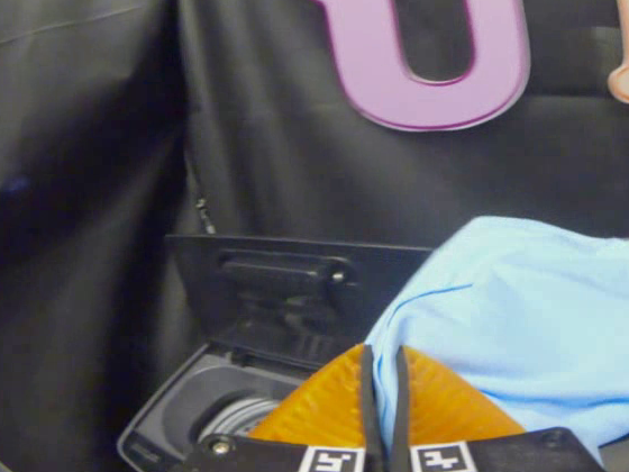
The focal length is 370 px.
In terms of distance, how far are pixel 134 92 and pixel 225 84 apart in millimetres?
154

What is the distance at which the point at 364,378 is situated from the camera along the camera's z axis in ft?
0.389

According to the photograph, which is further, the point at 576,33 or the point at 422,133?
the point at 422,133

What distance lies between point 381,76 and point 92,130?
432mm

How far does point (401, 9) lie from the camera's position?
383 mm

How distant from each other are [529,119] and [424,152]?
15.3cm

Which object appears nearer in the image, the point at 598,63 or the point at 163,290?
the point at 598,63

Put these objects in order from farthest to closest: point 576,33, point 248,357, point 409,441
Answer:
point 248,357 > point 576,33 > point 409,441

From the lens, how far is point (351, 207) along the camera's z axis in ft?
1.849

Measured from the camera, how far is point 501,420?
8.4 centimetres

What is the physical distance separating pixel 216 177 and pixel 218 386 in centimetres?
37.5

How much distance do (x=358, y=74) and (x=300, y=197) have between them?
0.240 m

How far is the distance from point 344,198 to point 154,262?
1.113 feet

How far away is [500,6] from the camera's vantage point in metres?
0.313

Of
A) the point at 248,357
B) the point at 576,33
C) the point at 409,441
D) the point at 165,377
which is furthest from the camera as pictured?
the point at 165,377

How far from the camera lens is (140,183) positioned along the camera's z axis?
1.795 feet

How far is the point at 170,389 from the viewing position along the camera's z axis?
40.7 centimetres

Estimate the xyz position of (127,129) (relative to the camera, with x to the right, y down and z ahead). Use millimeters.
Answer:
(-303, -176, 505)

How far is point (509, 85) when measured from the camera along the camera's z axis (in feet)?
1.204

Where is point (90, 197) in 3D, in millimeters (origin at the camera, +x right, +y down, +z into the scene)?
(-342, -53, 478)

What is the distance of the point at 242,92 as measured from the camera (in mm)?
547

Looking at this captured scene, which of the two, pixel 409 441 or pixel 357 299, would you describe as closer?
pixel 409 441

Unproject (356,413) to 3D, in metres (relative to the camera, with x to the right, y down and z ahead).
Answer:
(0.010, 0.061, 0.098)
